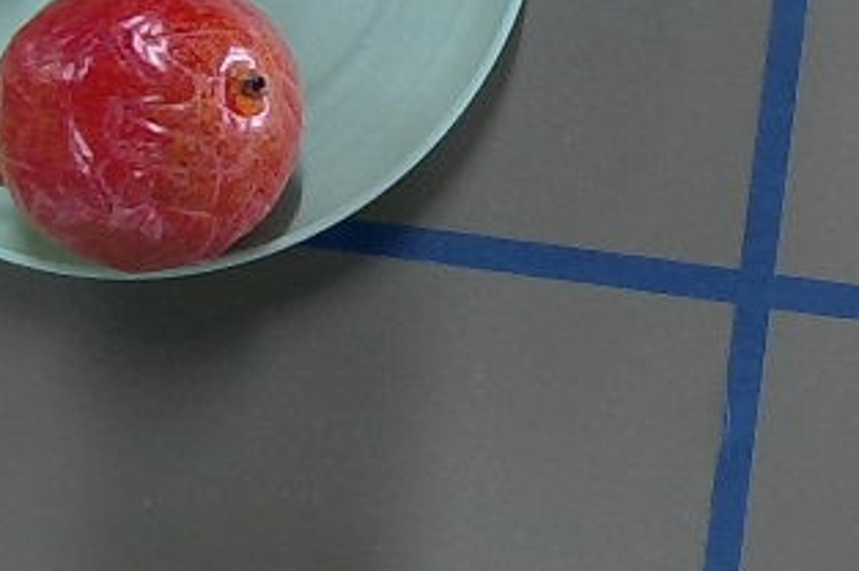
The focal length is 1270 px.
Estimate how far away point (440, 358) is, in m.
0.376
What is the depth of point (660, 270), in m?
0.376
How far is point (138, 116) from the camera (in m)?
0.306
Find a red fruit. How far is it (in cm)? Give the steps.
Location: (144, 111)
Edge pixels: (7, 47), (284, 186)
Span in the image = sqrt((284 - 7)^2 + (186 - 47)^2) = 310 px
Actual span ≈ 7.7 cm
Depth = focal length * actual span / span in the image = 1270 * 7.7 / 310 = 31.5 cm
